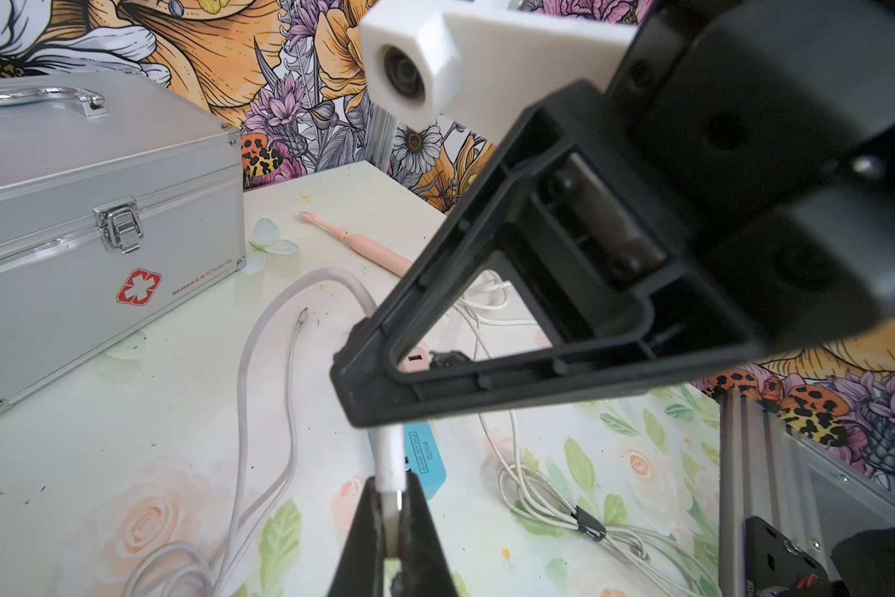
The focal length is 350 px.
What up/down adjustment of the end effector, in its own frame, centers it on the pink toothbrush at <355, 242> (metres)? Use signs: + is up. -0.081
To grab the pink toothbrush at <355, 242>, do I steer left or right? left
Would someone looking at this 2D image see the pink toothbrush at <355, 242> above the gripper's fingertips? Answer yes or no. yes
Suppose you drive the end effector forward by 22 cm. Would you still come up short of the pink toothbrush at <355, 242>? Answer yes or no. yes
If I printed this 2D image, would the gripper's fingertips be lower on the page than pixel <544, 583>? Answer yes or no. no
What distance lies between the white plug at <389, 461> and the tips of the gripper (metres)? 0.016
